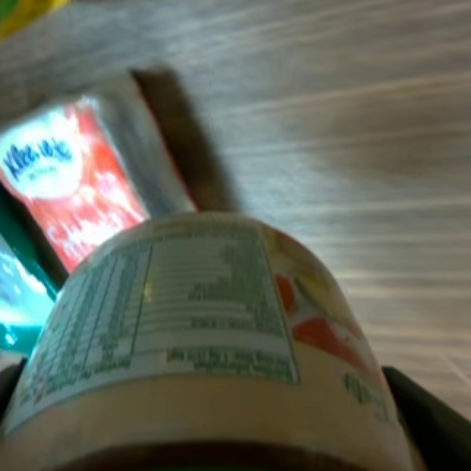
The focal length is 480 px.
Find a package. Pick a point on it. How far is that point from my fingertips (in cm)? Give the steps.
Where the fingertips would meet: pixel (202, 390), depth ≈ 9.5 cm
Package: pixel (79, 155), depth ≈ 13.8 cm
Forward = object depth − fingertip depth = 13.8 − 9.5 = 4.3 cm
Right of the fingertips ≈ -3.6 cm
Down from the fingertips ≈ -5.2 cm
Distance = √(forward² + right² + down²) = √(4.3² + (-3.6)² + (-5.2)²) = 7.6 cm
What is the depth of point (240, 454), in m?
0.055
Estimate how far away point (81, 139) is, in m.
0.135
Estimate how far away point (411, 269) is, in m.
0.146
